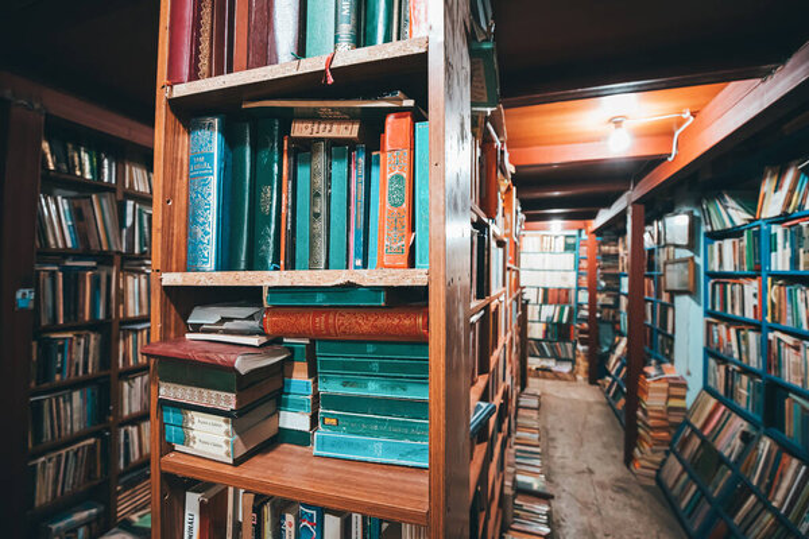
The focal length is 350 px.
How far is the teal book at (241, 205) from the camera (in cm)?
76.3
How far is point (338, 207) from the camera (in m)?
0.714
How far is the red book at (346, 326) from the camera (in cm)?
68.9
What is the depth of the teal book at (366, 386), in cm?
72.4
